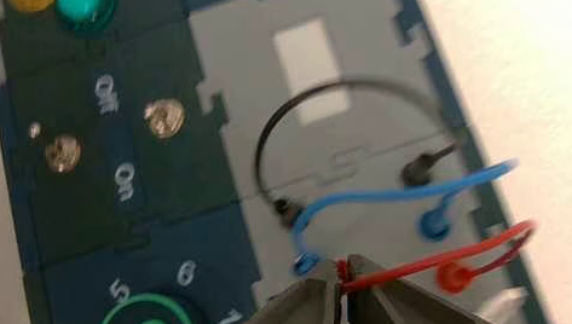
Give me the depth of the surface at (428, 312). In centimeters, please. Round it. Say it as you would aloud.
Nine centimetres

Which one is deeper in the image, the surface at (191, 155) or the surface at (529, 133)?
The surface at (529, 133)

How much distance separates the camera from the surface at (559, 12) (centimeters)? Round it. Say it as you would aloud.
Thirty-two centimetres

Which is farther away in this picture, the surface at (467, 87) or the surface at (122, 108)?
The surface at (467, 87)

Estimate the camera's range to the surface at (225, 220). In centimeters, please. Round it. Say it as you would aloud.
Twenty-four centimetres

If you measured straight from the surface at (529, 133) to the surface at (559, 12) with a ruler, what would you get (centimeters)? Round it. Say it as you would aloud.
Eight centimetres

